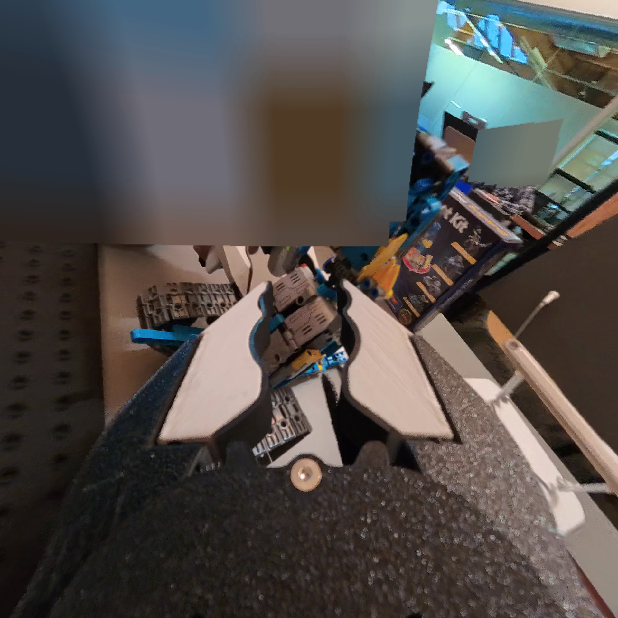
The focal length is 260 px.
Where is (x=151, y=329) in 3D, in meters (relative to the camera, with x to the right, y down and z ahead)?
(-0.120, 0.016, 0.197)

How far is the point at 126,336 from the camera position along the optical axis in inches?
10.50

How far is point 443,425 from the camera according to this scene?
0.211 ft

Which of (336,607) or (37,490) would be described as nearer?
(336,607)

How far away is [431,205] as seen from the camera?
0.128 m

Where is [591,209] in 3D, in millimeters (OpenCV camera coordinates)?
(1172, -413, 1075)

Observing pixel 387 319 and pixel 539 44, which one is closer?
pixel 387 319

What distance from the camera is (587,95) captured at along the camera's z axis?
289.8cm

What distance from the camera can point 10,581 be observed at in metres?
0.136

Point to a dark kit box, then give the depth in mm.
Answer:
(451, 260), 421 mm

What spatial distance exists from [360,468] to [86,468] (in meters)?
0.059

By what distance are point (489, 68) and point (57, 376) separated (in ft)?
17.885

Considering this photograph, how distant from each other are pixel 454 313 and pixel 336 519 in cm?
248.4

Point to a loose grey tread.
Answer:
(187, 301)

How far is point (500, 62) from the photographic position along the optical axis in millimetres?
3517

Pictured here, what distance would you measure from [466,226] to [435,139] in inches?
13.04

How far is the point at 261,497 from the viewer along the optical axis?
48 mm

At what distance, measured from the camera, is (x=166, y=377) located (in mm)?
78

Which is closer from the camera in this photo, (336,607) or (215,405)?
(336,607)
